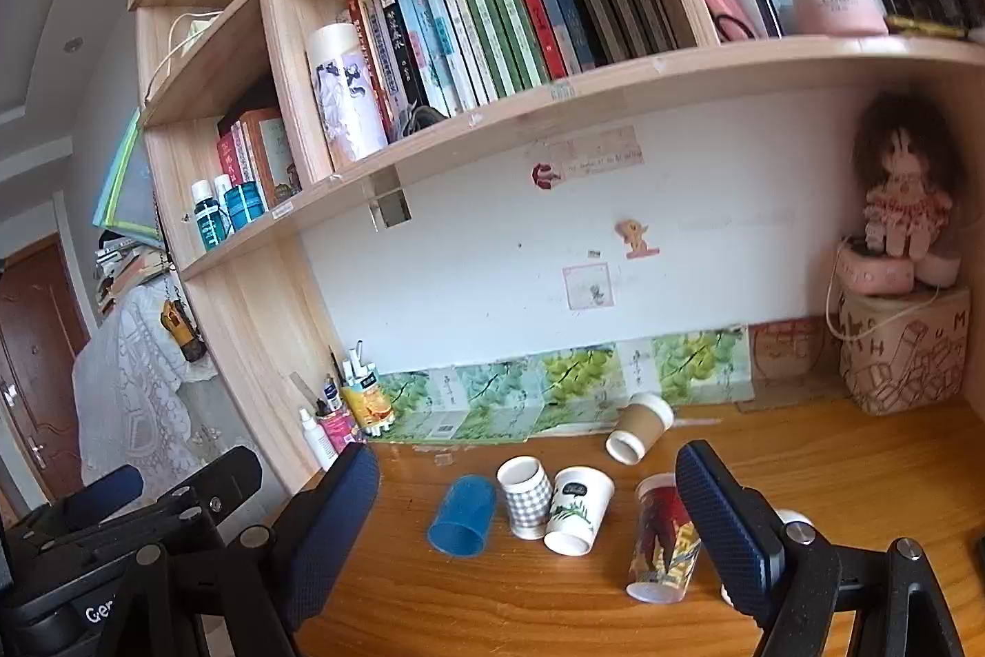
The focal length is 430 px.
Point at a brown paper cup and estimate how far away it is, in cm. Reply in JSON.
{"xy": [640, 427], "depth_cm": 53.5}
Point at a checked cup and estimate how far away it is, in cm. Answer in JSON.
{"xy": [524, 496], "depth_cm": 44.9}
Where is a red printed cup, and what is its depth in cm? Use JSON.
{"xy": [664, 540], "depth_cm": 33.6}
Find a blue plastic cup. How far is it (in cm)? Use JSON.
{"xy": [462, 517], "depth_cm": 45.3}
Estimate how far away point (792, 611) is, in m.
0.050
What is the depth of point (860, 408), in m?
0.458
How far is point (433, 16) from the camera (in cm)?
38.3
